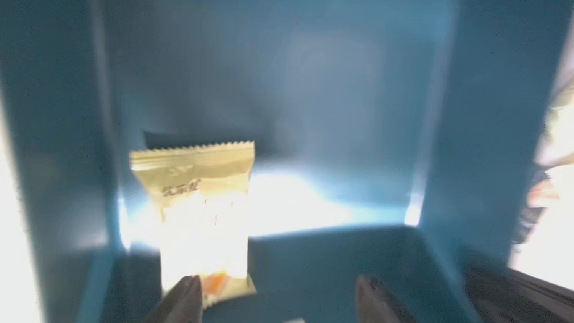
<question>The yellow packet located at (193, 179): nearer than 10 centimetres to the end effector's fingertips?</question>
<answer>Yes.</answer>
